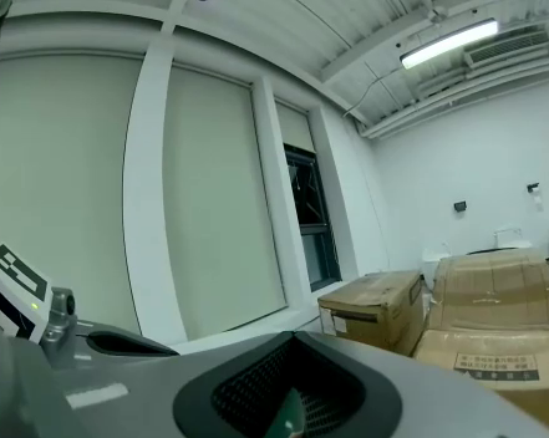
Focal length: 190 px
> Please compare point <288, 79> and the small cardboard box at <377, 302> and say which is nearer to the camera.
small cardboard box at <377, 302>
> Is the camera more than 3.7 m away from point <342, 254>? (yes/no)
no
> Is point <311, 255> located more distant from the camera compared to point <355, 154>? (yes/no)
no
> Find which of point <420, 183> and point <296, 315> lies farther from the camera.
point <420, 183>
